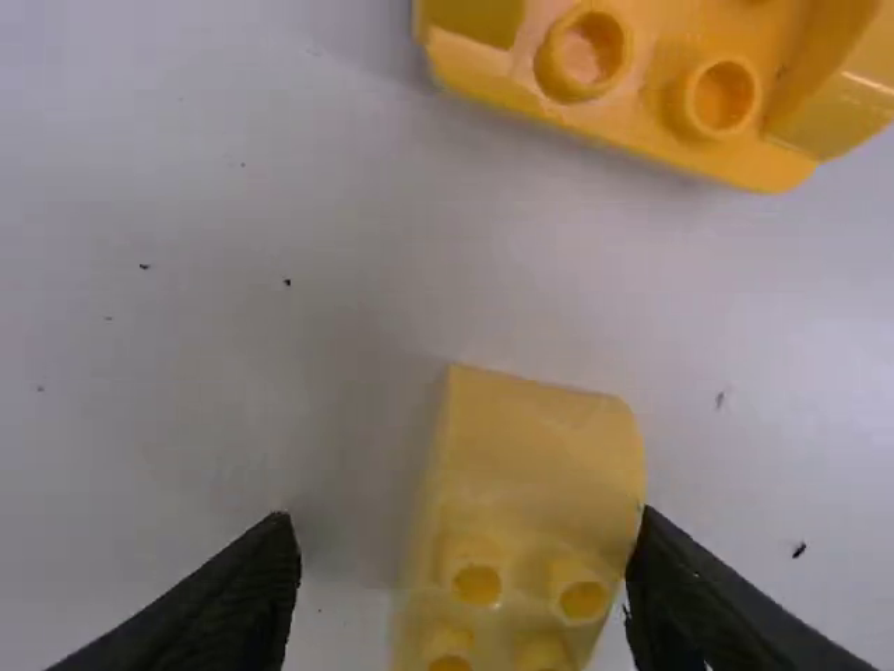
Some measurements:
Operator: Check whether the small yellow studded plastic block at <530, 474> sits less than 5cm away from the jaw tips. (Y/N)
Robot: Y
